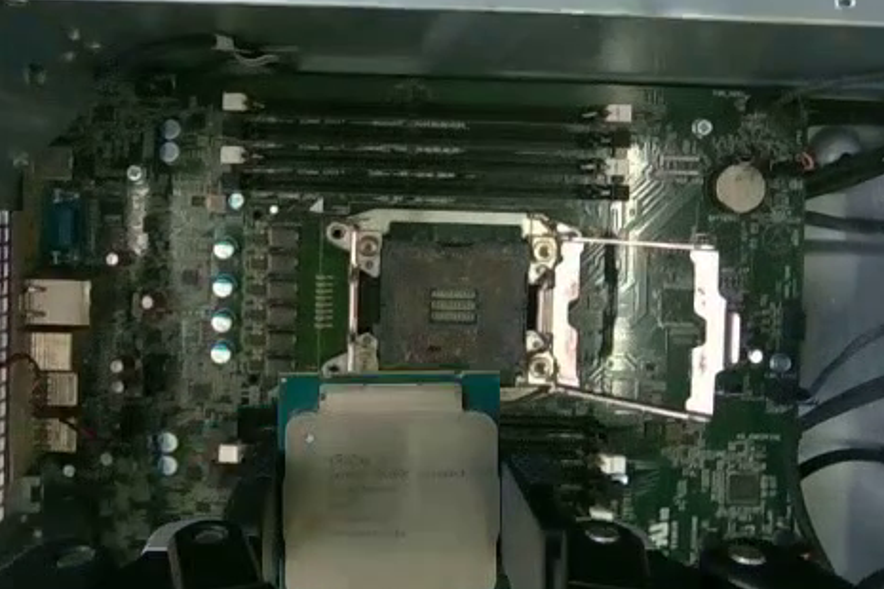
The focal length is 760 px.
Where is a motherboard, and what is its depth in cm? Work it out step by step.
Location: (590, 246)
Edge pixels: (25, 315), (799, 318)
Span in pixels = sqrt((799 - 25)^2 + (318 - 315)^2) = 774 px
Physical span: about 30.3 cm
Depth = focal length * physical span / span in pixels = 760 * 30.3 / 774 = 29.8 cm
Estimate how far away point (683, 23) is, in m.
0.16
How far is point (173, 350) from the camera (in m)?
0.31
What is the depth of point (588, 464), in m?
0.30
